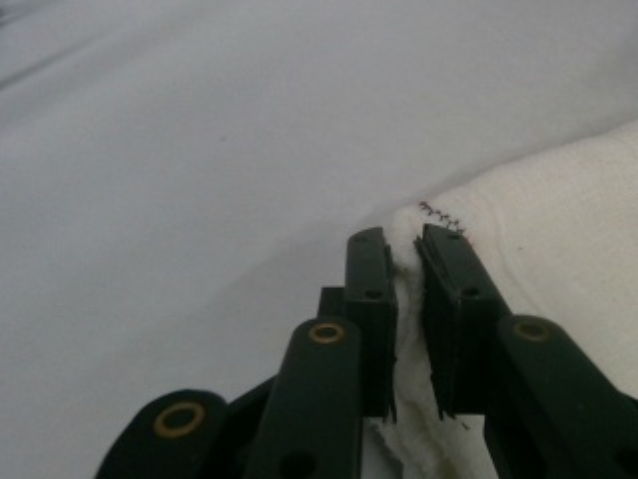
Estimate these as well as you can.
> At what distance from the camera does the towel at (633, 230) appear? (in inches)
Somewhere near 3.6in.
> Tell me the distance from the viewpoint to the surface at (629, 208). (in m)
Roughly 0.094m.
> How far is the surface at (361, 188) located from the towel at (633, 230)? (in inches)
2.8in
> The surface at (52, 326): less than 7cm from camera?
No
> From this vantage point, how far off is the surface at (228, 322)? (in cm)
Somewhere near 11.2cm.
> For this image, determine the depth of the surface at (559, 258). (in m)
The depth is 0.090m.
